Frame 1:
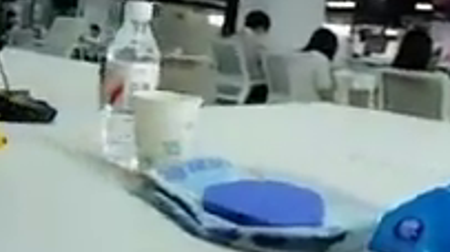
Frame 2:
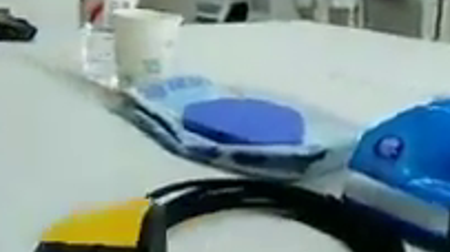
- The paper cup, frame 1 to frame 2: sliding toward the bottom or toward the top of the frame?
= toward the top
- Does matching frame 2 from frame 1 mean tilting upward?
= no
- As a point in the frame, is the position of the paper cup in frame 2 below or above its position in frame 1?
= above
